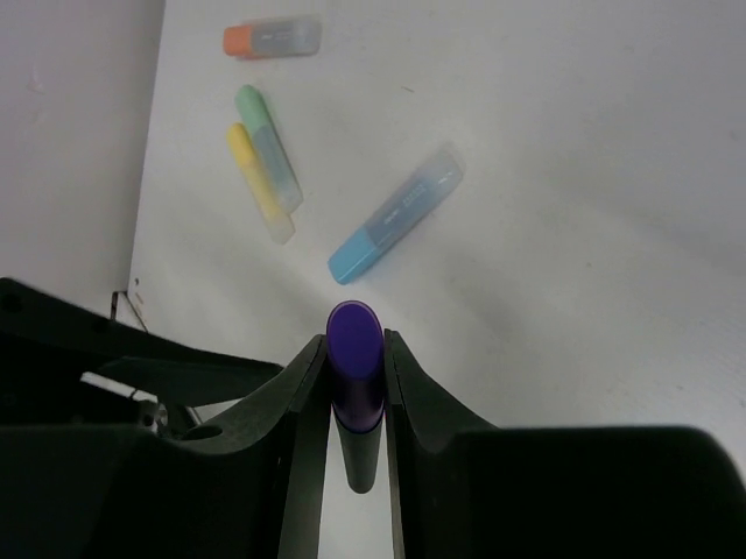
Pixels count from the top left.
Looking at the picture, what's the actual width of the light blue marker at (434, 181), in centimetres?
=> 2.5 cm.
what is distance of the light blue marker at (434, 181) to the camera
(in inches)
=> 10.9 in.
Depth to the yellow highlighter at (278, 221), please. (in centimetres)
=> 37.5 cm.
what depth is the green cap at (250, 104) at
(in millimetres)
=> 381 mm.
